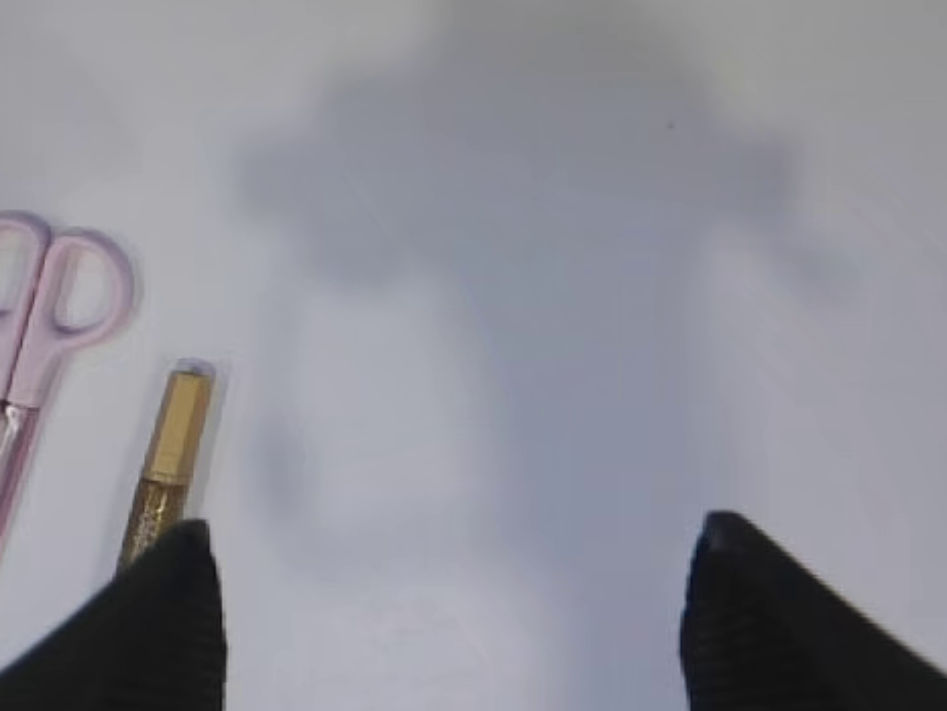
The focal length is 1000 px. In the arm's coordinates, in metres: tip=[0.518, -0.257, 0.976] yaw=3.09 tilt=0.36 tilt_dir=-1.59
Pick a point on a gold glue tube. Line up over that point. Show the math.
Gold glue tube: pixel (180, 422)
Where the gripper would land: (444, 374)
Gap right in the image ≈ -0.078 m
Gap up in the image ≈ -0.012 m
Image right, in the arm's axes = (cos(yaw), sin(yaw)) = (cos(3.09), sin(3.09)) = (-0.999, 0.052)
Image up, in the arm's axes = (-sin(yaw), cos(yaw)) = (-0.052, -0.999)
Move = gap right · image right + gap up · image up = -0.078 · (-0.999, 0.052) + (-0.012) · (-0.052, -0.999) = (0.079, 0.008) m
New position = tip + move = (0.518, -0.257) + (0.079, 0.008) = (0.597, -0.249) m
Length of the move = √(0.079² + 0.008²) = 0.079 m
Lined up before the move (within 0.02 m)? 0.079 ≥ 0.02, so no
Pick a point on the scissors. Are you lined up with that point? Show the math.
Scissors: pixel (27, 341)
Where the gripper would land: (444, 374)
Gap right in the image ≈ -0.125 m
Gap up in the image ≈ 0.011 m
Image right, in the arm's axes = (cos(yaw), sin(yaw)) = (cos(3.09), sin(3.09)) = (-0.999, 0.052)
Image up, in the arm's axes = (-sin(yaw), cos(yaw)) = (-0.052, -0.999)
Move = gap right · image right + gap up · image up = -0.125 · (-0.999, 0.052) + 0.011 · (-0.052, -0.999) = (0.124, -0.017) m
New position = tip + move = (0.518, -0.257) + (0.124, -0.017) = (0.642, -0.274) m
Length of the move = √(0.124² + (-0.017)²) = 0.125 m
Lined up (within 0.02 m)? 0.125 ≥ 0.02, so no
